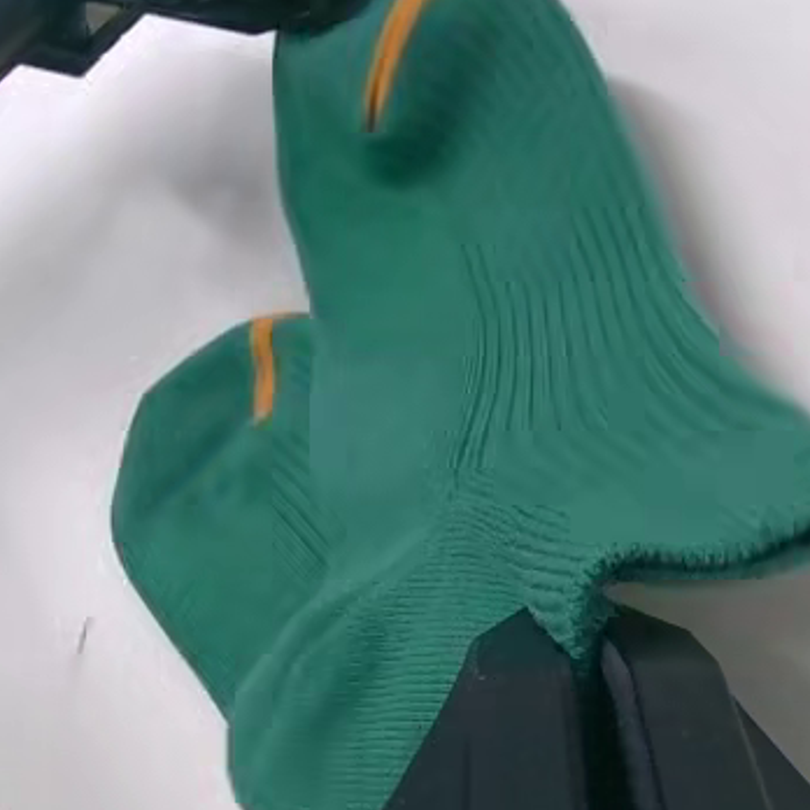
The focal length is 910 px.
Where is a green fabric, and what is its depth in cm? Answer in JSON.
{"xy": [513, 424], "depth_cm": 15.3}
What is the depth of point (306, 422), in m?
0.20
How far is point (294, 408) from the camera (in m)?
0.20
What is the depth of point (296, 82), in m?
0.21
